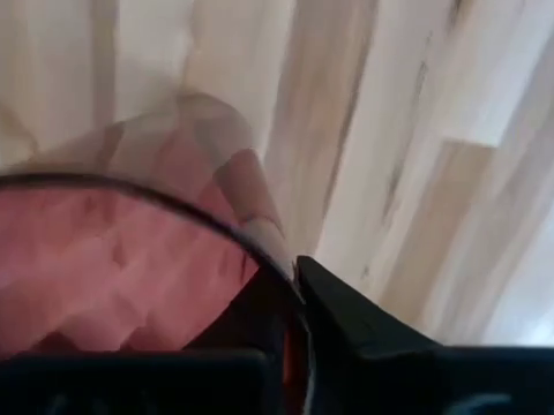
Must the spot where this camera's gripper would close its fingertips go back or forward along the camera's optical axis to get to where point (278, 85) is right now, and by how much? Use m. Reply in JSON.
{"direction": "forward", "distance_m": 0.096}

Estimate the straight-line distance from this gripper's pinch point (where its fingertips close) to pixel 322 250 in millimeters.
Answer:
143

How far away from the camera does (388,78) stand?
20.7 centimetres

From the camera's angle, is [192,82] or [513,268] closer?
[192,82]

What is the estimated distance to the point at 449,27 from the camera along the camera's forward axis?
19.8 centimetres

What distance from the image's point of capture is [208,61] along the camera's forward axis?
0.198 m

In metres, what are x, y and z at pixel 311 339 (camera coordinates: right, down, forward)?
(0.008, 0.030, 0.085)

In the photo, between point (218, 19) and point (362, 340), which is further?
point (218, 19)

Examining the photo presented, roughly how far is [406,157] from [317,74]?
2.86 inches

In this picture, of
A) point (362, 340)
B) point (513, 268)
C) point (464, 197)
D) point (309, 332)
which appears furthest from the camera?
point (513, 268)

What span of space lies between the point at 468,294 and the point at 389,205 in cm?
9.6

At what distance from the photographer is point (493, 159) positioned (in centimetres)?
22.9

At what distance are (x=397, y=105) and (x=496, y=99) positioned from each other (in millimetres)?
55

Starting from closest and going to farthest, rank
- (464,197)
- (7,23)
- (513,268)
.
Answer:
(7,23) < (464,197) < (513,268)

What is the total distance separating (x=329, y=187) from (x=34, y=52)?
0.181 m

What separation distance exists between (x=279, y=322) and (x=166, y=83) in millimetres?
172

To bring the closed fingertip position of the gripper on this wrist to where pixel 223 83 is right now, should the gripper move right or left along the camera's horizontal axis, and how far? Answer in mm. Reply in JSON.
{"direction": "left", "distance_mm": 34}

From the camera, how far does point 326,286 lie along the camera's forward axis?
8.5 cm

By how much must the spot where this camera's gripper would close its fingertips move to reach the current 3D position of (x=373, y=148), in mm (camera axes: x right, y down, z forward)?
(52, -54, 113)

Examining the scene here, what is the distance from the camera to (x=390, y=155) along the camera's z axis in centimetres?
22.5

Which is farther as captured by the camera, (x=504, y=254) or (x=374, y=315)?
(x=504, y=254)

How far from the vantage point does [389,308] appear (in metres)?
0.272

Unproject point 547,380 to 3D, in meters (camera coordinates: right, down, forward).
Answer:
(0.025, 0.016, 0.036)

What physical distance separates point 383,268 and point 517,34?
15.3cm

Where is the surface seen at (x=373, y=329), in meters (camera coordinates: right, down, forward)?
(0.017, 0.021, 0.066)

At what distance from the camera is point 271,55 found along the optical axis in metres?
0.199

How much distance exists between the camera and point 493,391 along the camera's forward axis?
36 millimetres
